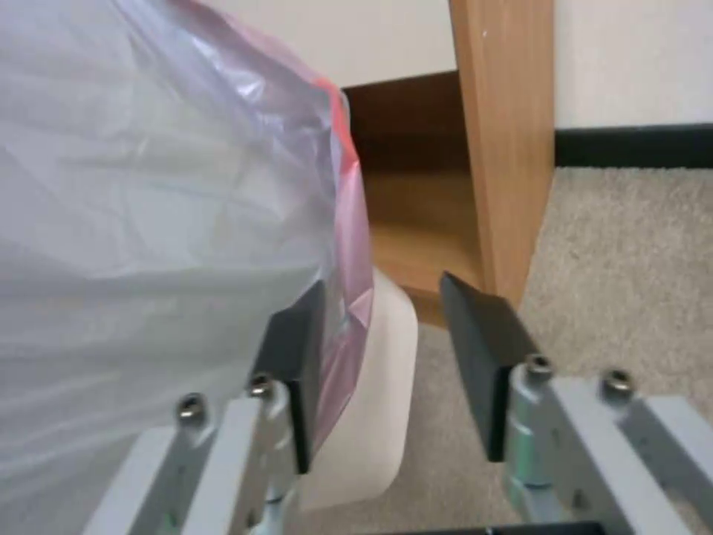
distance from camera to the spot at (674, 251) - 472 mm.
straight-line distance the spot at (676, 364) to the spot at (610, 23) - 367 mm.
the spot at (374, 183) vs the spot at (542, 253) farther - The spot at (374, 183).
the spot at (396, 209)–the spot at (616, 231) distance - 324 mm.
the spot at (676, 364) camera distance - 396 mm.
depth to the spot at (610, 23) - 519 mm.
